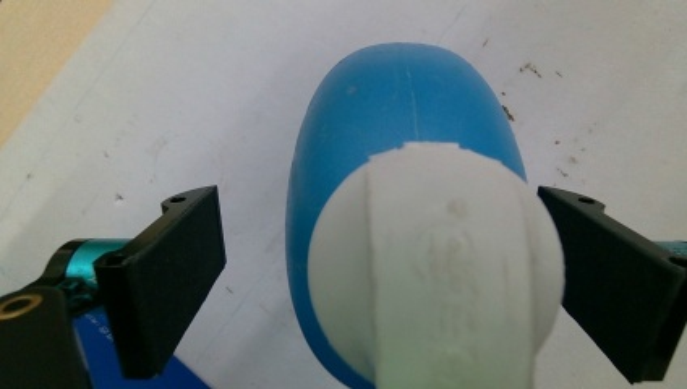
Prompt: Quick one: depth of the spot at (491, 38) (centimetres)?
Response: 23.5

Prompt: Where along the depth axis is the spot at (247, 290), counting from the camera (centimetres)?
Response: 23.7

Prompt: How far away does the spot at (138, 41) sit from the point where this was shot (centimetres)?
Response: 24.7

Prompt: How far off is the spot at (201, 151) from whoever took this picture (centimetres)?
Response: 24.2

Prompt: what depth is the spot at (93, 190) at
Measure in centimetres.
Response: 24.6

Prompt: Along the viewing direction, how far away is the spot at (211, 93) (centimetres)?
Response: 24.3

